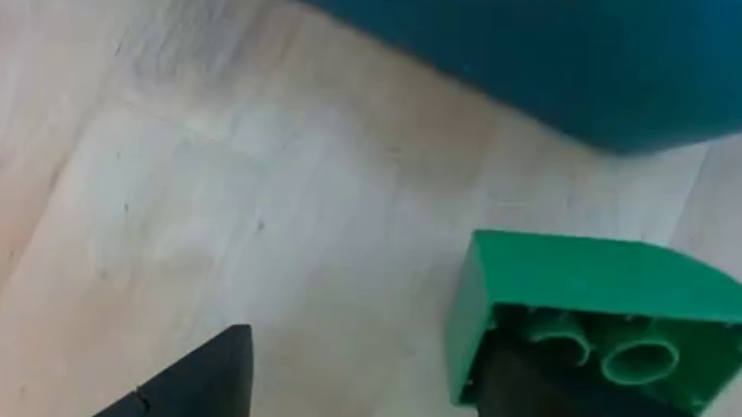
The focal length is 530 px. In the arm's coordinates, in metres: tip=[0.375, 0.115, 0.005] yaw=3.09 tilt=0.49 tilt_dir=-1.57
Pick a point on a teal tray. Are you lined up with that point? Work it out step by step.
Teal tray: at (517, 33)
Going straight down, the gripper lands at: (353, 339)
Error right in the image ≈ 0.027 m
Error up in the image ≈ 0.053 m
Image right, in the arm's axes = (cos(yaw), sin(yaw)) = (cos(3.09), sin(3.09)) = (-0.999, 0.052)
Image up, in the arm's axes = (-sin(yaw), cos(yaw)) = (-0.052, -0.999)
Move = error right × image right + error up × image up = 0.027 × (-0.999, 0.052) + 0.053 × (-0.052, -0.999) = (-0.030, -0.052) m
New position = tip + move = (0.375, 0.115) + (-0.030, -0.052) = (0.345, 0.063) m
Length of the move = √((-0.030)² + (-0.052)²) = 0.060 m
Lined up (within 0.02 m)? 0.060 ≥ 0.02, so no
